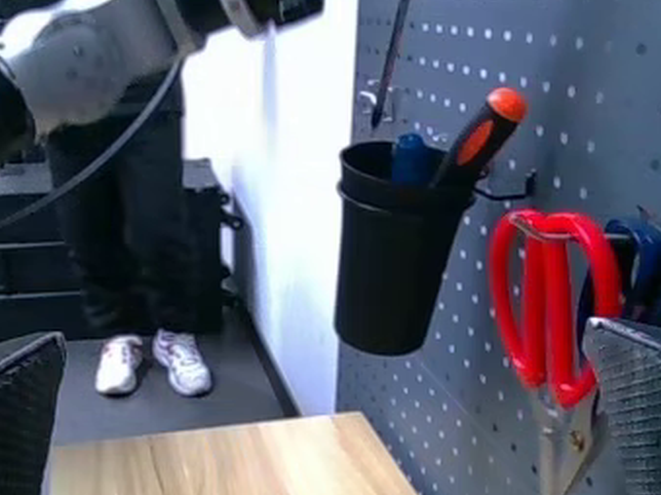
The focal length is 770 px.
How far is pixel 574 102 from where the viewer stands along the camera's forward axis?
0.407 m

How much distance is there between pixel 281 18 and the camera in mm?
436

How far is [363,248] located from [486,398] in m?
0.156

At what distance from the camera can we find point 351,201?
1.382ft

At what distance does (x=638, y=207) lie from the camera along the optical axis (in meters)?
0.365

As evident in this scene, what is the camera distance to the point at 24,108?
39.0cm

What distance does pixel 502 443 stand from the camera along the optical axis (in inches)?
19.63

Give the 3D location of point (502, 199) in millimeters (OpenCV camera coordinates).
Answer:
(99, -27, 458)

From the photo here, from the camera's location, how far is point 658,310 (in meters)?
0.305

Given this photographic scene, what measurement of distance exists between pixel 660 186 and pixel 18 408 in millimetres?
330

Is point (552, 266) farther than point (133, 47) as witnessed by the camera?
No

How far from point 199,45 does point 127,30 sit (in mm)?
46

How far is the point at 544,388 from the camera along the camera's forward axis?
43.1 cm

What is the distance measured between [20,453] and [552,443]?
388 mm

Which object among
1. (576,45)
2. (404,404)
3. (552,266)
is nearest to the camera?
(552,266)

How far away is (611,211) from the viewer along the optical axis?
385mm

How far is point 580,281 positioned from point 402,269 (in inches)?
4.41

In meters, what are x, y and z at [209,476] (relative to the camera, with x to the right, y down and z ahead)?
(-0.099, 0.188, 0.613)

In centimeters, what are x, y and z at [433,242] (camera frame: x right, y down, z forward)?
(5.6, -0.2, 43.1)

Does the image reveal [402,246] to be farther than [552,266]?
Yes

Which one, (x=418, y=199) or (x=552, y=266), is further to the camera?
(x=418, y=199)

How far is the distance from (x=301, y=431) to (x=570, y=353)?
39.4 centimetres

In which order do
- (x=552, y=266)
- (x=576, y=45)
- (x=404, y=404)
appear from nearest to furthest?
(x=552, y=266), (x=576, y=45), (x=404, y=404)
